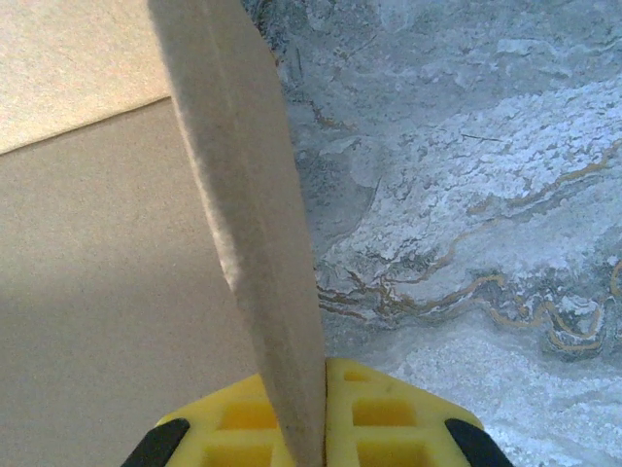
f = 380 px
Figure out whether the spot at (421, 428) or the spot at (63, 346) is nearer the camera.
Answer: The spot at (421, 428)
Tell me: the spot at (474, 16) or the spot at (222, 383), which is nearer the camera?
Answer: The spot at (222, 383)
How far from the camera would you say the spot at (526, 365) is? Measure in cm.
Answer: Approx. 14.1cm
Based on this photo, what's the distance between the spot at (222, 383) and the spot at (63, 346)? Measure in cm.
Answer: Approx. 5.9cm
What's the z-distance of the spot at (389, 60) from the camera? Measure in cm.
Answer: Approx. 14.3cm
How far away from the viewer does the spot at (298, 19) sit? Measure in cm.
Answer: Approx. 14.8cm
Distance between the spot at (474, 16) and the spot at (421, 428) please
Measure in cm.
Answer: Approx. 14.0cm
